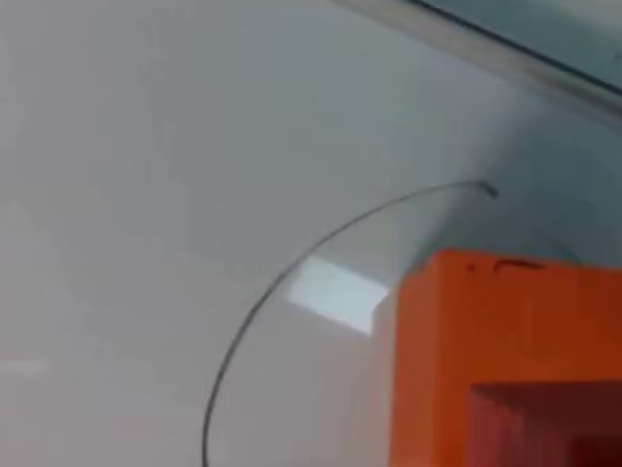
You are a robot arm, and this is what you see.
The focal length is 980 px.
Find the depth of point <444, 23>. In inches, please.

11.4 inches.

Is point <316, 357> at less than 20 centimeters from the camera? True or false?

False.

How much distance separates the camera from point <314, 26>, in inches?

11.2 inches.

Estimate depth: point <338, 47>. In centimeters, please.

28.5 centimeters.

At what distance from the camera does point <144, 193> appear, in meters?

0.271 meters.

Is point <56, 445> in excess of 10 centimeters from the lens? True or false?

True.

